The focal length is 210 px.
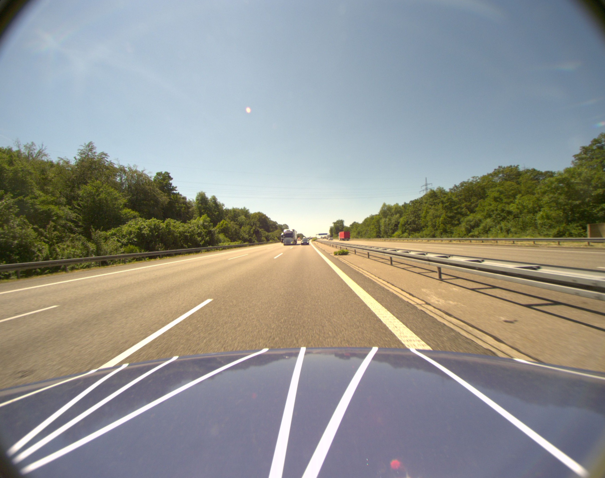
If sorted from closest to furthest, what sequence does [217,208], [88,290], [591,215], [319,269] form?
[88,290] < [319,269] < [591,215] < [217,208]

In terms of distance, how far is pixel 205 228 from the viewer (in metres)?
39.3

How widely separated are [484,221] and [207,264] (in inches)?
1417

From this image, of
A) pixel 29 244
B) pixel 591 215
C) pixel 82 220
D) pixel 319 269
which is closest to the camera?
pixel 319 269

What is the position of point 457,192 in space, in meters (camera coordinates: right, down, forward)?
(41.37, -13.11, 57.08)

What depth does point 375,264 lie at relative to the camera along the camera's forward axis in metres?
12.1

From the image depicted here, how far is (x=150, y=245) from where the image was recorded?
23.4 meters

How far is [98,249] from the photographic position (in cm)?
1785

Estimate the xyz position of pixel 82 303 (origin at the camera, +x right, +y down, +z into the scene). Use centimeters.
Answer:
(-629, 177, 604)

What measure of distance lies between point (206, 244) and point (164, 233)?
1043cm

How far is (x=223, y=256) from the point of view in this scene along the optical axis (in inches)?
879

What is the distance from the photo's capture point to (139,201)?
50526mm

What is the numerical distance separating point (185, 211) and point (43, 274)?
69767mm

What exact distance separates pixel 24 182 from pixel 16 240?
18893 mm

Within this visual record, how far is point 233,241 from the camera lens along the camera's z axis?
168 ft

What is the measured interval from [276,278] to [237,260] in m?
9.09

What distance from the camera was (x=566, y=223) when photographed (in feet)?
70.0

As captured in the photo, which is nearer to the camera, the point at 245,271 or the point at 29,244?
the point at 245,271

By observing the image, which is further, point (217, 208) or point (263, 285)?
point (217, 208)

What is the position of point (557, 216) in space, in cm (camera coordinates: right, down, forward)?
(2656, -262, 2225)

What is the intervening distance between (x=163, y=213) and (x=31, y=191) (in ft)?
109

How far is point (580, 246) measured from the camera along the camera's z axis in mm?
17044

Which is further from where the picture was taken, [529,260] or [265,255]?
[265,255]
